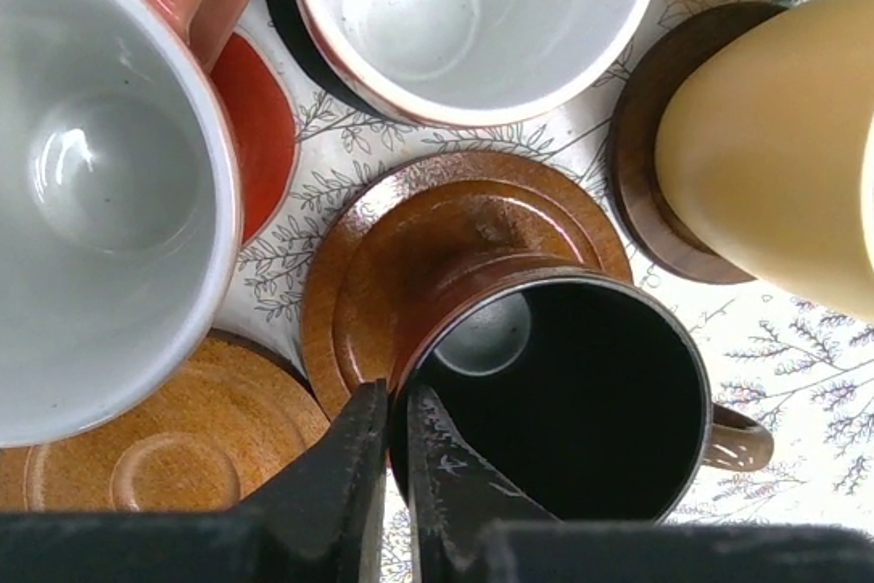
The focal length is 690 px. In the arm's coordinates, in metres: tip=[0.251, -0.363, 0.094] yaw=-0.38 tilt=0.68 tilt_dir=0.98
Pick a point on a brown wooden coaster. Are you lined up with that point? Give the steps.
Brown wooden coaster: at (229, 422)
Spot straight below the gripper: (361, 327)
Offset right in the image ≈ -0.043 m
Offset up in the image ≈ -0.031 m
Image right, in the arm's axes = (cos(yaw), sin(yaw)) = (cos(-0.38), sin(-0.38)) = (0.929, -0.371)
Image up, in the arm's axes = (-sin(yaw), cos(yaw)) = (0.371, 0.929)
Move = offset right × image right + offset up × image up = -0.043 × (0.929, -0.371) + (-0.031) × (0.371, 0.929) = (-0.051, -0.013) m
New position = tip + move = (0.251, -0.363) + (-0.051, -0.013) = (0.200, -0.376) m
Length of the move = √((-0.051)² + (-0.013)²) = 0.053 m
Lined up (within 0.02 m)? 0.053 ≥ 0.02, so no
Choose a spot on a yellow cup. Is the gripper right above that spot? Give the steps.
Yellow cup: at (873, 144)
Spot straight below the gripper: (361, 327)
Offset right in the image ≈ 0.080 m
Offset up in the image ≈ 0.053 m
Image right, in the arm's axes = (cos(yaw), sin(yaw)) = (cos(-0.38), sin(-0.38)) = (0.929, -0.371)
Image up, in the arm's axes = (-sin(yaw), cos(yaw)) = (0.371, 0.929)
Move = offset right × image right + offset up × image up = 0.080 × (0.929, -0.371) + 0.053 × (0.371, 0.929) = (0.094, 0.020) m
New position = tip + move = (0.251, -0.363) + (0.094, 0.020) = (0.345, -0.343) m
Length of the move = √(0.094² + 0.020²) = 0.096 m
Lined up (within 0.02 m)? 0.096 ≥ 0.02, so no
